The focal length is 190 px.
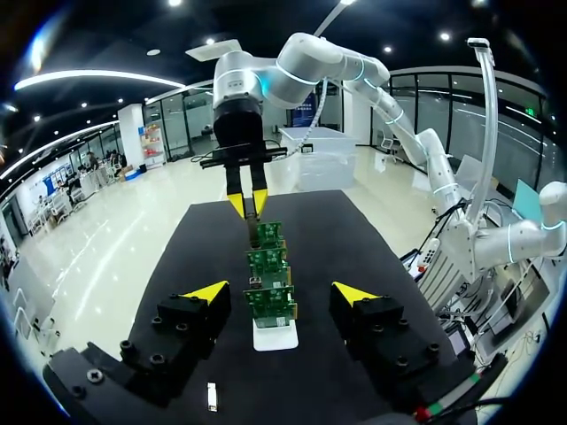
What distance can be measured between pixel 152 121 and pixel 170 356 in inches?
268.75

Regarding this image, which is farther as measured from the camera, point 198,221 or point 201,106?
point 201,106

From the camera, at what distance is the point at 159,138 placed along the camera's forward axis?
4559 mm

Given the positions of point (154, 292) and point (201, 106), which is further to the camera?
point (201, 106)

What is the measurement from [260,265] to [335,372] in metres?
0.23

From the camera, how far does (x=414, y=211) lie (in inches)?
82.65

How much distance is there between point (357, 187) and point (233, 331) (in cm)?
283.3

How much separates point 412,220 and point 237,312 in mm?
2315

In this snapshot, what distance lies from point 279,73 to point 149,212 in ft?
10.12

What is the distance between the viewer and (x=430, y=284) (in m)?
0.58

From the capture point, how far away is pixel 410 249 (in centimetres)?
151.6

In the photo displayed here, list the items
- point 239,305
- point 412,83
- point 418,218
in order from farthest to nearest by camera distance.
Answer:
point 412,83 > point 418,218 > point 239,305

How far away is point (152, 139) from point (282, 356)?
6.55 m

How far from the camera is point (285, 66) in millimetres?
289

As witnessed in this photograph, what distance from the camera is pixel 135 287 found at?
1217 mm

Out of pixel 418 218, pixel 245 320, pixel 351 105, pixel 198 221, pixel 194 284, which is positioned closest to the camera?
pixel 245 320

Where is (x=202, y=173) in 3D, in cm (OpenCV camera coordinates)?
(-188.0, -96.0, 385.7)

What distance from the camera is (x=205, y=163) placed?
267mm

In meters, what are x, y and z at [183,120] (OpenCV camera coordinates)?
(-3.166, -2.949, 4.641)

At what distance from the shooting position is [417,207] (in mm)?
2181

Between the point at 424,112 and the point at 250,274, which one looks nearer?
the point at 250,274

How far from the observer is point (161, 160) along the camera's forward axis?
4.87 metres

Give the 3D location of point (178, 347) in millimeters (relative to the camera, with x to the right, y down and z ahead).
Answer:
(-37, 45, 44)
